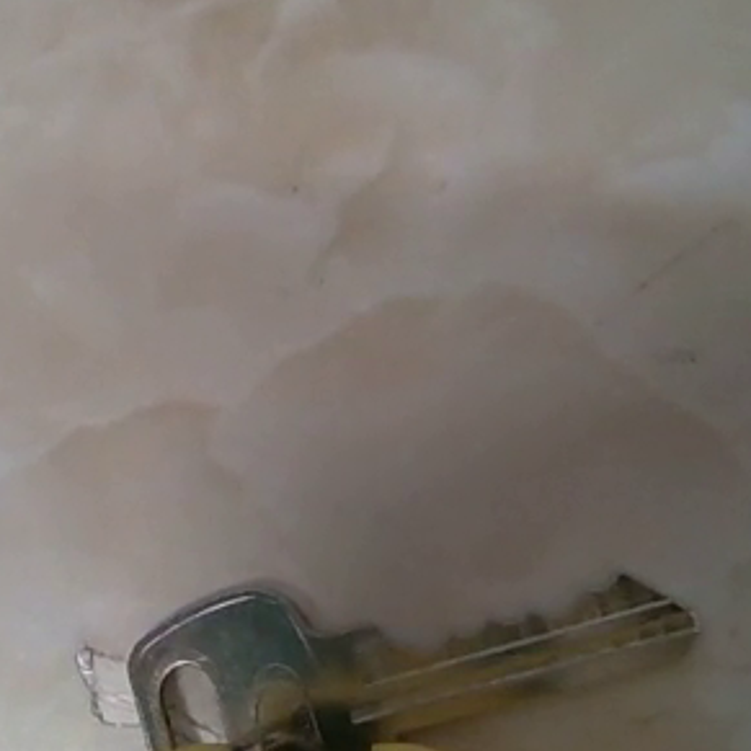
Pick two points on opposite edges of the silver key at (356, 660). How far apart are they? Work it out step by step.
True size ≈ 5.3 cm
Endpoints: (130, 674), (689, 640)
Size in pixels = √((689 − 130)² + (674 − 640)²) = 560 px
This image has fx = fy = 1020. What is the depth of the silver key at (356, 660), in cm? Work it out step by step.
Distance = focal length × true size ÷ size in pixels = 1020 × 5.3 ÷ 560 = 9.7 cm
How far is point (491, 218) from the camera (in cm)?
9.2
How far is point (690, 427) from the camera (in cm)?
8.6
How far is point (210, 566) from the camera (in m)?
0.10
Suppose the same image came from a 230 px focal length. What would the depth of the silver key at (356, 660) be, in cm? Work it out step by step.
Distance = focal length × true size ÷ size in pixels = 230 × 5.3 ÷ 560 = 2.2 cm
